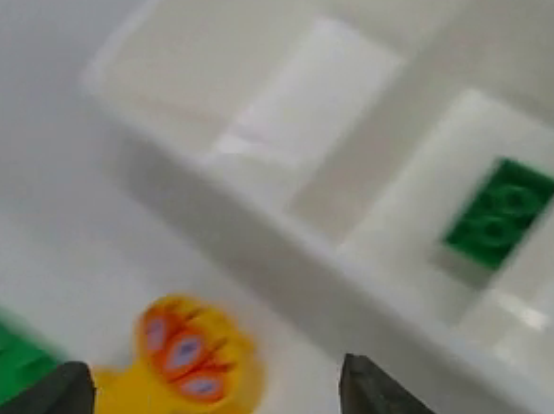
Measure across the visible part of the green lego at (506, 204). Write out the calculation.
Physical size ~ 4.4 cm
Edges: (467, 256), (532, 171)
Size in the image = sqrt((532 - 467)**2 + (256 - 171)**2) = 107 px
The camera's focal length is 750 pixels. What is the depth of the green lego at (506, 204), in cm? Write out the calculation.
Depth = focal length * physical size / size in the image = 750 * 4.4 / 107 = 30.8 cm
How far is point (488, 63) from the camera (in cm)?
34.4
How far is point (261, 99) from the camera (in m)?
0.406
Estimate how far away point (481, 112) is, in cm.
35.3
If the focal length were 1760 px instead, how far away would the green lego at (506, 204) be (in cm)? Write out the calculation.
Depth = focal length * physical size / size in the image = 1760 * 4.4 / 107 = 72.4 cm
